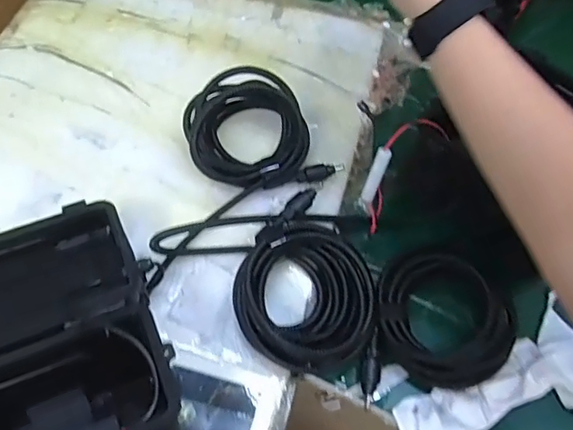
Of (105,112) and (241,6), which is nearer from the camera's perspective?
(105,112)

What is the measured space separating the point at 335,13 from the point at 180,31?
190 mm

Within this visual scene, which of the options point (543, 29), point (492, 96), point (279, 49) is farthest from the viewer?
point (543, 29)

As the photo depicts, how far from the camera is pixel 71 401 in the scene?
0.399 metres

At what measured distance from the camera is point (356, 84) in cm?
59.2

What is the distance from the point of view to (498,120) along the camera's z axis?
36.4 centimetres

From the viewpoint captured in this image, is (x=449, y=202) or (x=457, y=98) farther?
(x=449, y=202)

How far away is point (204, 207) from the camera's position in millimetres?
502

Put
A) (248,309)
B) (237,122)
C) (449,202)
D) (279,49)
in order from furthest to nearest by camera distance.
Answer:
(279,49) → (237,122) → (449,202) → (248,309)

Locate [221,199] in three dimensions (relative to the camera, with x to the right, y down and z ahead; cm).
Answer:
(-6.3, -1.5, 51.1)

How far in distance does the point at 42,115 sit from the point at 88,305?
0.870 feet

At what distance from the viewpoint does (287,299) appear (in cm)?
47.3

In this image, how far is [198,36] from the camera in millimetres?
617

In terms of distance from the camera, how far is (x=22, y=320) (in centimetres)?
43.6

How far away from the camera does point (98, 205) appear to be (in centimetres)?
43.7

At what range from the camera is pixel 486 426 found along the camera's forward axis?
0.428 m

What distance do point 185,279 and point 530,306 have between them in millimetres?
309

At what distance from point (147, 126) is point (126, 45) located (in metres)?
0.123

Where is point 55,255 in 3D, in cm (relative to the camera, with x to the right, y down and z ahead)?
(-19.4, 3.4, 44.4)

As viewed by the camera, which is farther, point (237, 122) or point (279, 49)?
point (279, 49)

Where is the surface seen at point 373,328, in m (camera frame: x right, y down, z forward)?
(0.074, 0.097, 0.451)

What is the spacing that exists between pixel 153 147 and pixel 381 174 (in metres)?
0.233

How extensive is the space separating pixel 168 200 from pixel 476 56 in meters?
0.301
